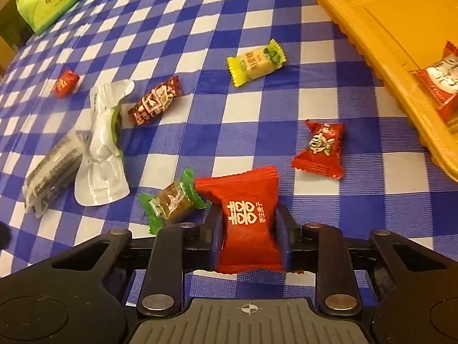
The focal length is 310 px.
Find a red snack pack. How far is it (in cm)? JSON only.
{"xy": [246, 197], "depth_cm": 13.4}
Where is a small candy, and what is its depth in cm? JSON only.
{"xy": [320, 158], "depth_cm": 18.4}
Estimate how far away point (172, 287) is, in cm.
6.2
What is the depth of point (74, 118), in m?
0.29
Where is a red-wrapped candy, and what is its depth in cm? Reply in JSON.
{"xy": [67, 80], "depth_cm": 31.0}
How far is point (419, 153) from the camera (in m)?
0.18
